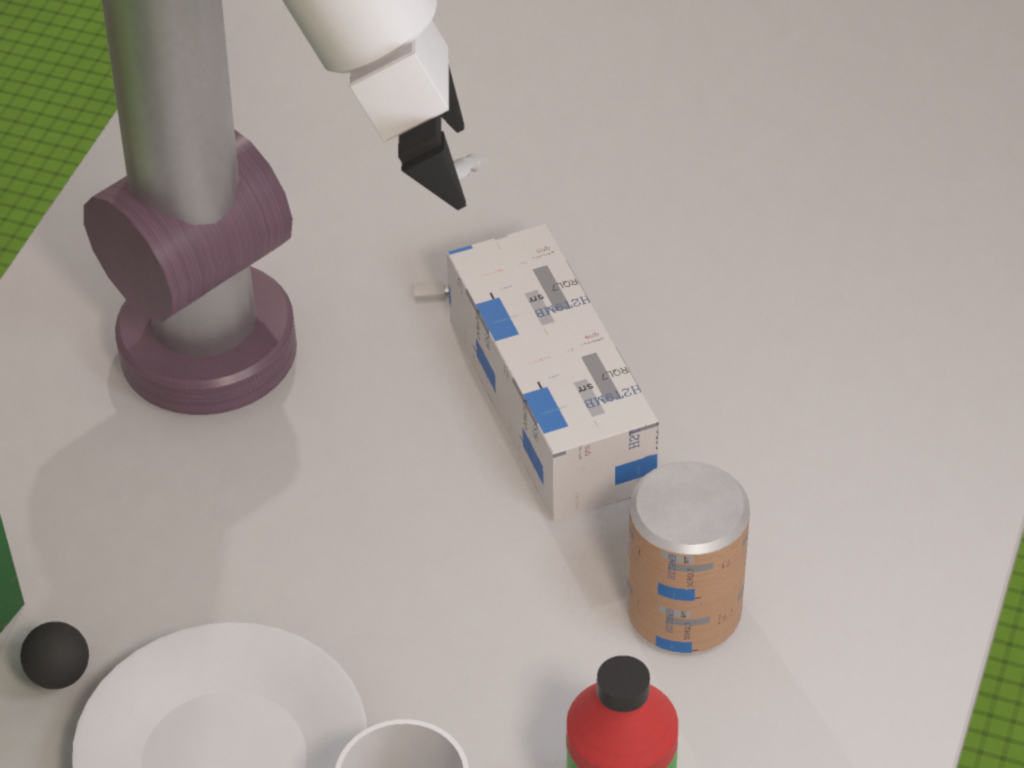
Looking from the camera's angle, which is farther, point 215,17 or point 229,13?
point 229,13

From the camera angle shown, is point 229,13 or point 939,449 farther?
point 229,13

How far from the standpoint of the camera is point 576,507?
1.66 meters

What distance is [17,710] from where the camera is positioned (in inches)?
61.82

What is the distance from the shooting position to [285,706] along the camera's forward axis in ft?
5.13

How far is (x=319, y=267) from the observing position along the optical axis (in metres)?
1.83

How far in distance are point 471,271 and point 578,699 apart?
0.40 metres

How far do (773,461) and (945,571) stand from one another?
143 mm

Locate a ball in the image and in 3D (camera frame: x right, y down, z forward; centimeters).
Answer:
(54, 655), at (-28.5, 16.9, 155.1)

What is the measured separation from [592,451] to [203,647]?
0.28 m

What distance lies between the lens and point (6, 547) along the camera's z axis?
1.58 metres

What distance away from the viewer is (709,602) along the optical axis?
1.55 metres

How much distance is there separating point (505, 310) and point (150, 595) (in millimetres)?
307

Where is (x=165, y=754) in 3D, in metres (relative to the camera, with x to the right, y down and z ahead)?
(-0.214, 0.229, 1.541)

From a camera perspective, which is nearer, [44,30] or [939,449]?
[939,449]

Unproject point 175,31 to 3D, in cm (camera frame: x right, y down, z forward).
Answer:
(-20.3, -21.3, 150.2)

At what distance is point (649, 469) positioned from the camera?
1.66 m

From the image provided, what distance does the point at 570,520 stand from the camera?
1665 millimetres
